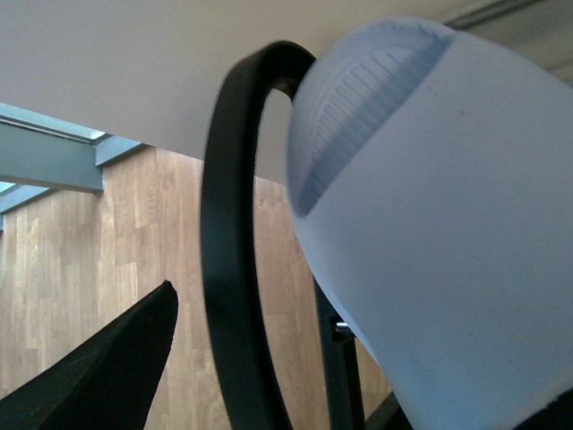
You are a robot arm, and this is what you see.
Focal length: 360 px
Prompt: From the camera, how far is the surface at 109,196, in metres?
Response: 1.129 m

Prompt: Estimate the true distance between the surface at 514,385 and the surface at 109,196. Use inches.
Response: 48.0 in

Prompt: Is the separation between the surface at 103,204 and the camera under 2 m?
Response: Yes

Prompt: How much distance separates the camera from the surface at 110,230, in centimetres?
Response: 111.7 cm

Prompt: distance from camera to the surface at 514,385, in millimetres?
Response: 82 mm

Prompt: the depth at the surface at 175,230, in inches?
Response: 37.9 in

